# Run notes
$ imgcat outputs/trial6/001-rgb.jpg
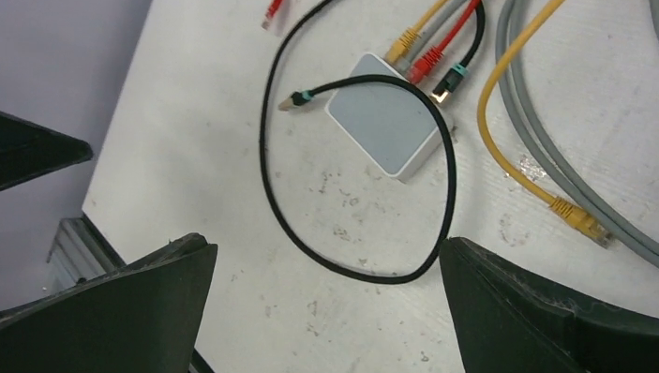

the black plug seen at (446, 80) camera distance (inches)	12.7
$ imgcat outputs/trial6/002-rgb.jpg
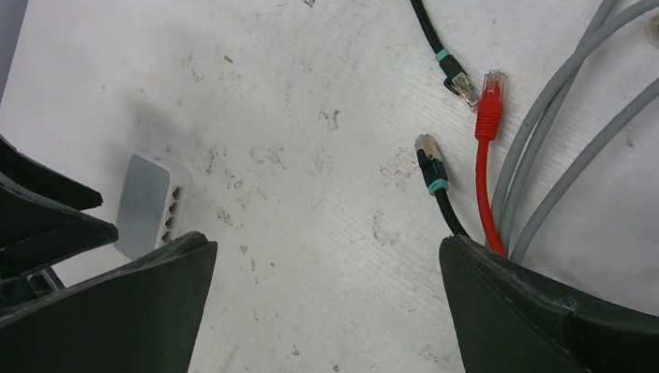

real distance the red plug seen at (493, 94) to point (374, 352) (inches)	7.5
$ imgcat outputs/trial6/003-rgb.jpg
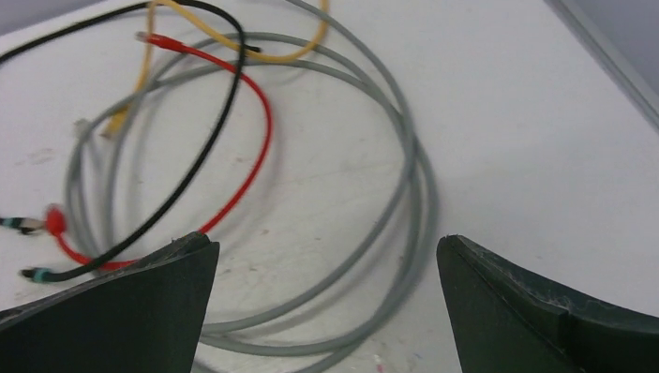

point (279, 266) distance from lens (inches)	12.0
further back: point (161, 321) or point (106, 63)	point (106, 63)
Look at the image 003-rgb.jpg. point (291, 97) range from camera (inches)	14.8
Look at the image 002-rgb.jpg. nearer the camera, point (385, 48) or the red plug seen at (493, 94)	red plug seen at (493, 94)
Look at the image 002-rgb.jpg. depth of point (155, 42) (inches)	16.5
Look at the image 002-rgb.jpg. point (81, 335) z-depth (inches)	2.8
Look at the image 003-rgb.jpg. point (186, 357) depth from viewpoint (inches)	4.7
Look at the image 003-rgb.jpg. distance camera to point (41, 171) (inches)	15.2
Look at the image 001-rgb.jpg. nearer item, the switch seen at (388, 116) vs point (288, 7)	switch seen at (388, 116)
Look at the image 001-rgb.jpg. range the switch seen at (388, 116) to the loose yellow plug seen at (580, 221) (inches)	6.4
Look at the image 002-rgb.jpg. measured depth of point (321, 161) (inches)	12.3
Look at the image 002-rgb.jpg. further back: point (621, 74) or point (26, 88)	point (26, 88)
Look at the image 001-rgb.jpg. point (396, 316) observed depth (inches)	13.7
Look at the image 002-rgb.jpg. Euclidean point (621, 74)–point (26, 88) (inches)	26.5
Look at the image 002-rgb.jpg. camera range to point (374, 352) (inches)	11.3
